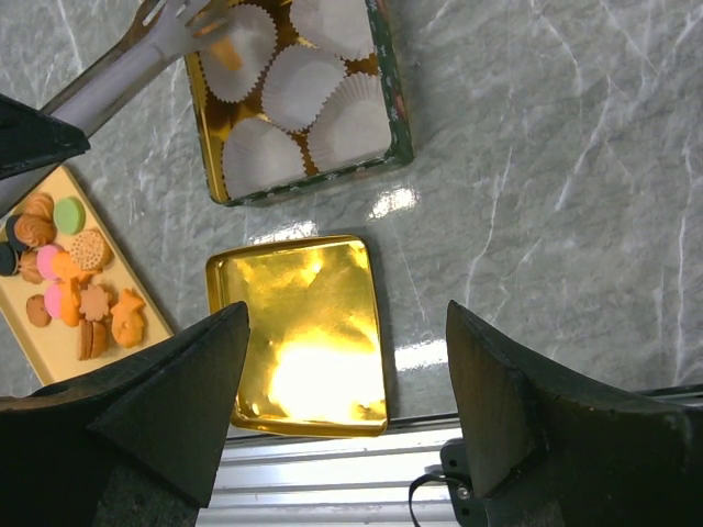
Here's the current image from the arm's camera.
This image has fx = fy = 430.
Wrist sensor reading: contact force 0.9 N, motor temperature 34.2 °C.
### I need the approach-axis distance from the fingertips to the gold lid at (297,340). Give it in cm.
12.0 cm

### In this picture, the gold lid at (297,340) is left of the gripper or right?
left

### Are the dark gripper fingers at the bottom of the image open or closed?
The gripper is open, with a wide gap between its two fingers.

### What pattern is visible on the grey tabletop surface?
The grey surface has a marble-like pattern with pale, irregular veins.

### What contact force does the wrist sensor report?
The wrist sensor reports a contact force of 0.9 N.

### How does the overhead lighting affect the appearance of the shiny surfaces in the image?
It produces bright, glaring reflections.

